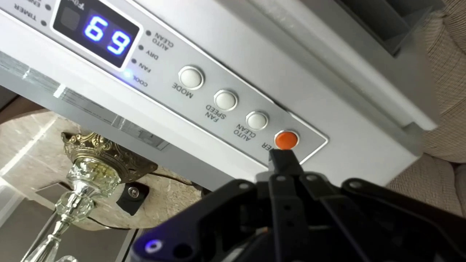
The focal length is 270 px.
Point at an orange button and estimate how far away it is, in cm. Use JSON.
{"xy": [286, 140], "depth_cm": 19.1}
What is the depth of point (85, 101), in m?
0.230
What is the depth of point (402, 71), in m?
0.192
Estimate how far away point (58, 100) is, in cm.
24.7
